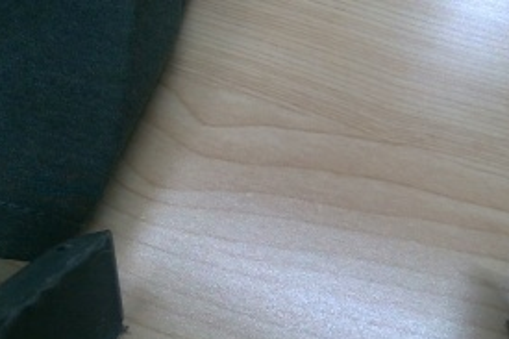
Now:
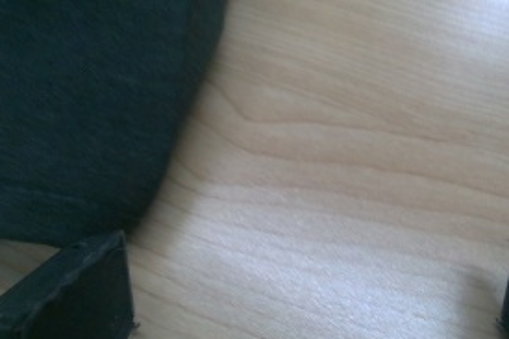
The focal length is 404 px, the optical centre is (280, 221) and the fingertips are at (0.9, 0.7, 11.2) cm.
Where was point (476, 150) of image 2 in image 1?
[435, 155]
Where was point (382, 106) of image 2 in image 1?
[340, 110]
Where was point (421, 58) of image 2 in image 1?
[381, 62]
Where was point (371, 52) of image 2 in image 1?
[330, 57]
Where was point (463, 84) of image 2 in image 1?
[423, 88]
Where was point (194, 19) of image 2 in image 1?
[144, 21]
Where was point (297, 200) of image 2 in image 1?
[250, 206]
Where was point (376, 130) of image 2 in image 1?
[334, 134]
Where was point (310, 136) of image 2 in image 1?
[266, 140]
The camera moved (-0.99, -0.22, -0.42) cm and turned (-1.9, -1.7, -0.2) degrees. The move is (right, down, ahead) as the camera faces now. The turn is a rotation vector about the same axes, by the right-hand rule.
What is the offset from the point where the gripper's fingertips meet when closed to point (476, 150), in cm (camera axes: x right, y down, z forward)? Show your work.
Match in image 1: (435, 155)
Lens distortion: small
With the camera's turn undone = (435, 155) rotated by (1.9, 1.7, 0.2) degrees = (450, 141)
Shift in x = 450 - 476 = -26 px
Pixels from centre = 450 - 280 = 170 px
Depth = (focal length * move right - pixels from centre * move ahead) / shift = (404 * (-0.99) - 170 * (-0.42)) / (-26) = (-399.96 - (-71.4)) / (-26) = -328.56 / (-26) = 12.6 cm
Right of the camera = (x - centre x) * depth / focal length = (476 - 280) * 12.6 / 404 = 6.1 cm
Down from the camera = (y - centre y) * depth / focal length = (150 - 221) * 12.6 / 404 = -2.2 cm
From the fingertips = (right, down, depth) - fingertips = (6.1, -2.2, 12.6) - (0.9, 0.7, 11.2) = (5.2, -2.9, 1.4) cm
Between the fingers? no
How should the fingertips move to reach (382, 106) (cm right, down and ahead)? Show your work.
Match in image 1: (340, 110)
Lens distortion: small
With the camera's turn undone = (340, 110) rotated by (1.9, 1.7, 0.2) degrees = (353, 95)
Shift in x = 353 - 382 = -29 px
Pixels from centre = 353 - 280 = 73 px
Depth = (focal length * move right - pixels from centre * move ahead) / shift = (404 * (-0.99) - 73 * (-0.42)) / (-29) = (-399.96 - (-30.66)) / (-29) = -369.3 / (-29) = 12.7 cm
Right of the camera = (x - centre x) * depth / focal length = (382 - 280) * 12.7 / 404 = 3.2 cm
Down from the camera = (y - centre y) * depth / focal length = (106 - 221) * 12.7 / 404 = -3.6 cm
From the fingertips = (right, down, depth) - fingertips = (3.2, -3.6, 12.7) - (0.9, 0.7, 11.2) = (2.3, -4.3, 1.5) cm
Between the fingers? no
